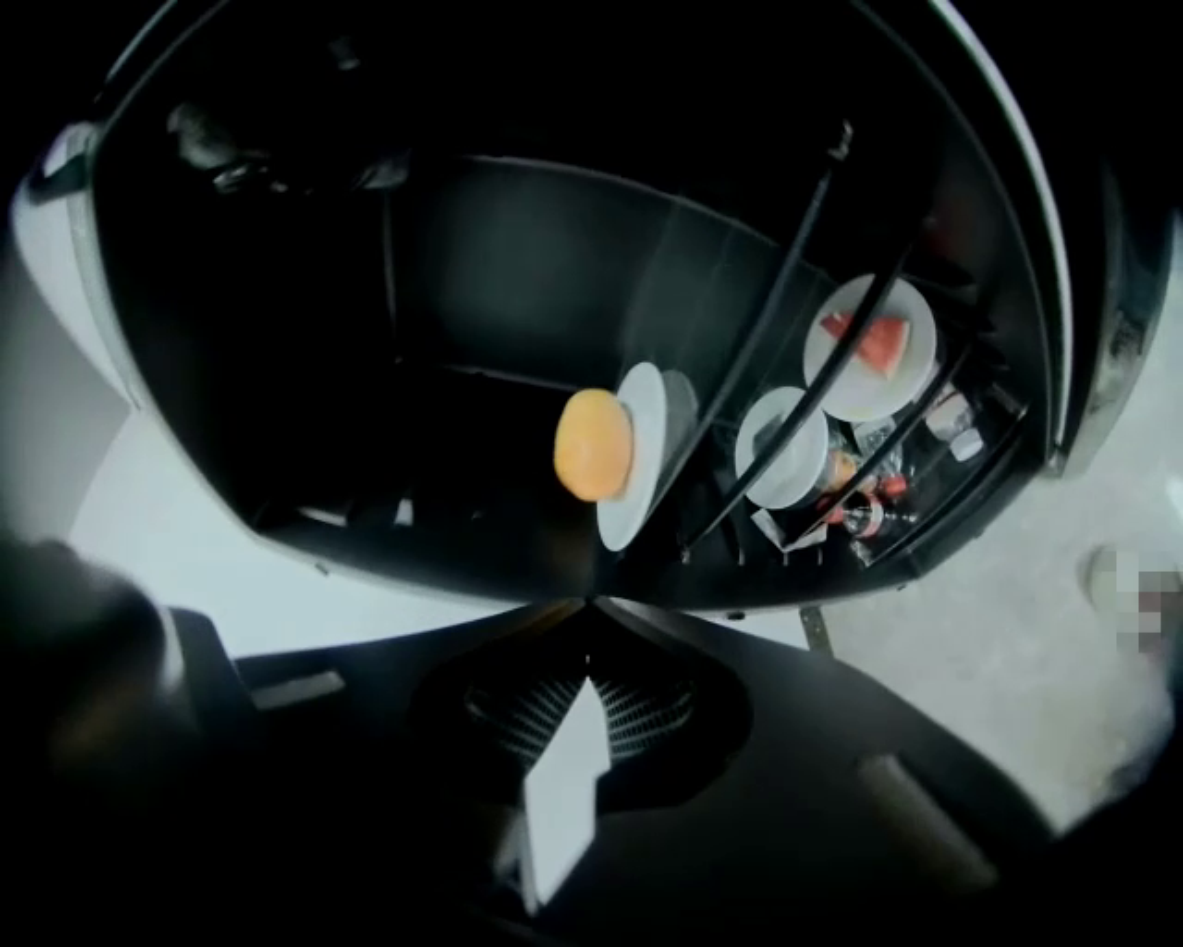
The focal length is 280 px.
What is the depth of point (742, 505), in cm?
32.1
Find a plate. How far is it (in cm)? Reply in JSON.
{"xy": [799, 465], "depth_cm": 26.0}
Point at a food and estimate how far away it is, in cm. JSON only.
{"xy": [594, 439], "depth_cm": 19.6}
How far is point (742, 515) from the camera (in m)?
0.31
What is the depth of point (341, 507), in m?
0.20
